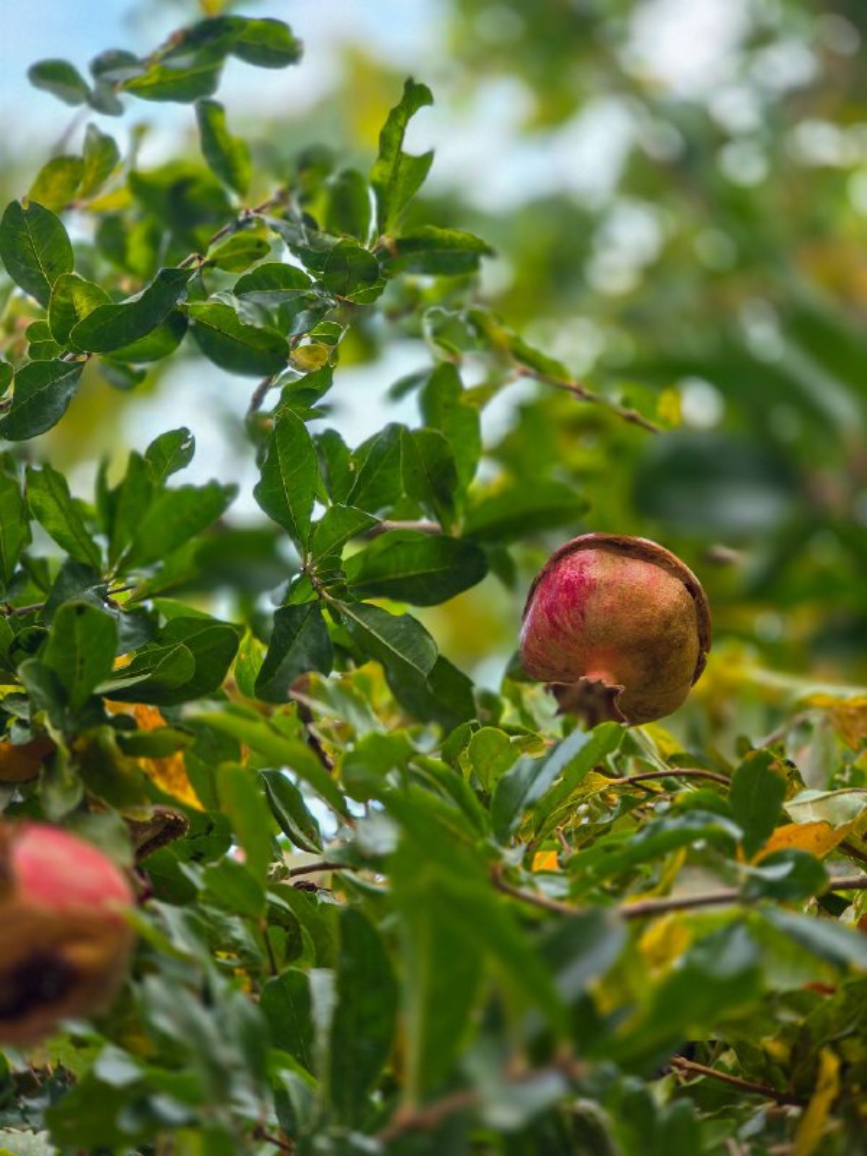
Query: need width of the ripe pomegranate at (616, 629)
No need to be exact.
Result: 7 cm.
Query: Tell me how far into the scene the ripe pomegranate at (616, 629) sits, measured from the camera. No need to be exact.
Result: 79 cm.
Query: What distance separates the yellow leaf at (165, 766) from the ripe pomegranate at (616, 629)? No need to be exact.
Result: 18 cm.
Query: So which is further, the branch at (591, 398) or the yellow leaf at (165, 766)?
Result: The branch.
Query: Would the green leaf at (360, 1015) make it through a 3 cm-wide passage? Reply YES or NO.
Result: YES.
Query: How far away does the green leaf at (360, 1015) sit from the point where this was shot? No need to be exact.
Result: 59 cm.
